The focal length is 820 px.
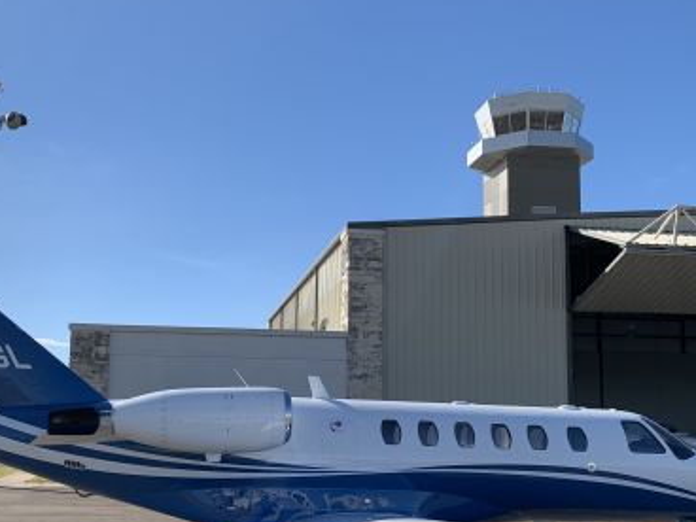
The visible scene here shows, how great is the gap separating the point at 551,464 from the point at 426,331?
17111mm

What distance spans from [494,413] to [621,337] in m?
32.2

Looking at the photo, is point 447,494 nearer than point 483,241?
Yes

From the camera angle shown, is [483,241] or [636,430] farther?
[483,241]

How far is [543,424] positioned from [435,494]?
6.76ft

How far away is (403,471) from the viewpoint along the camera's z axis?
11.0 m

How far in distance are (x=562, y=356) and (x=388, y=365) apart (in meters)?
6.30

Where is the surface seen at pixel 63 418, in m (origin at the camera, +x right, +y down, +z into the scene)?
(-3.48, 1.93, 9.75)

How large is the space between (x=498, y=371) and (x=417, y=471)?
1855 cm

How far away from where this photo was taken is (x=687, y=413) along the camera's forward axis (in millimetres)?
42028

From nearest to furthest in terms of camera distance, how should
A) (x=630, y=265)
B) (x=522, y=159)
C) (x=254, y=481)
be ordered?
(x=254, y=481) < (x=630, y=265) < (x=522, y=159)

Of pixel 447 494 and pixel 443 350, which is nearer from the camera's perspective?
pixel 447 494

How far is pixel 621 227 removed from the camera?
30321 millimetres

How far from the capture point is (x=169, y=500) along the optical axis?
10.2 metres

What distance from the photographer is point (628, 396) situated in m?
41.5

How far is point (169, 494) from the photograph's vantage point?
10.2 meters

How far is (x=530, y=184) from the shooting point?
139 feet

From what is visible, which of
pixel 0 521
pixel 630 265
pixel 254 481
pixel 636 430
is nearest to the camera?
pixel 254 481

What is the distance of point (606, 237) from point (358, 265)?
8188 mm

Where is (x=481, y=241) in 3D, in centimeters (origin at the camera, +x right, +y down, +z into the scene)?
(470, -67, 2967)

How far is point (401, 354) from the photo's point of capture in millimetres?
28618

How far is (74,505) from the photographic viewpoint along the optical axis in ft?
64.3

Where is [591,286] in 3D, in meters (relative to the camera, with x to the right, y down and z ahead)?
(8.49, 0.94, 29.55)
